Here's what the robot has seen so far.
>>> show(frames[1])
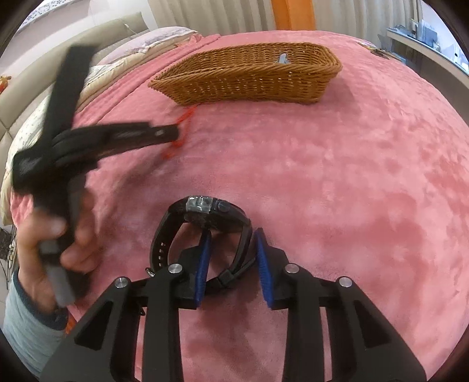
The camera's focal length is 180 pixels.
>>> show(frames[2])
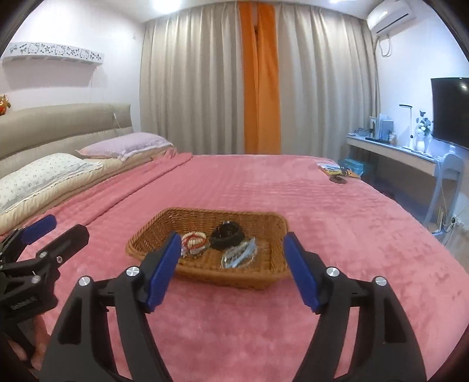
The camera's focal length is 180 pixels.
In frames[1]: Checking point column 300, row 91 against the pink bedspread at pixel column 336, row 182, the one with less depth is the pink bedspread at pixel column 336, row 182.
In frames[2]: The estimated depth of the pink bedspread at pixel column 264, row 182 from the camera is 77 centimetres.
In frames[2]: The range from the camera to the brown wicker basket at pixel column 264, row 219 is 38 centimetres.
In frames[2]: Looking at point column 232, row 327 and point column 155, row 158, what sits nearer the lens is point column 232, row 327.
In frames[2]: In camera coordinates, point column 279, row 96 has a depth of 181 centimetres.
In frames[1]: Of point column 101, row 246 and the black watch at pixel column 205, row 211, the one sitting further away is point column 101, row 246.
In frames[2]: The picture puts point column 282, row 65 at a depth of 168 centimetres.
